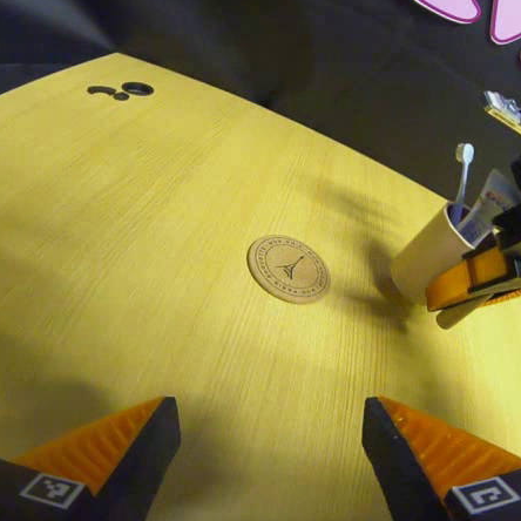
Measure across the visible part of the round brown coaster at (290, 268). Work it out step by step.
Physical size ≈ 9.6 cm
Edges: (249, 250), (328, 289)
Size in the image = √((328 - 249)² + (289 - 250)²) = 88 px
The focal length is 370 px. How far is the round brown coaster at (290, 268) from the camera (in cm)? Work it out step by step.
Distance from the camera = focal length · physical size / size in the image = 370 · 9.6 / 88 = 40.4 cm
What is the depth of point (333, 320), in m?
0.365
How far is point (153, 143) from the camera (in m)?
0.450
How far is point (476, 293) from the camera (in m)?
0.293
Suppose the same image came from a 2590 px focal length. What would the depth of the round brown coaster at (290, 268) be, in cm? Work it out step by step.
Distance from the camera = focal length · physical size / size in the image = 2590 · 9.6 / 88 = 282.5 cm
